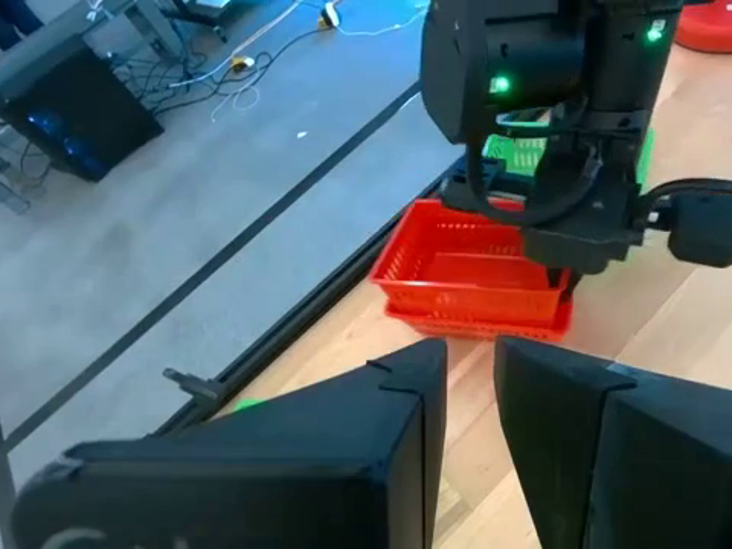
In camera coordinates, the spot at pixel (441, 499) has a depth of 1.3 feet.
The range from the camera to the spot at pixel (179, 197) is 8.2 feet.
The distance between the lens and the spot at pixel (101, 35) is 10.3 feet.
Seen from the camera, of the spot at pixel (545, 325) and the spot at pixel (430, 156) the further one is the spot at pixel (430, 156).
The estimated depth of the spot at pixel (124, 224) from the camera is 8.3 feet.
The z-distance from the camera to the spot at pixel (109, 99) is 8.8 feet.
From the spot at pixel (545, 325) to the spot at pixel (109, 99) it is 9.4 feet.
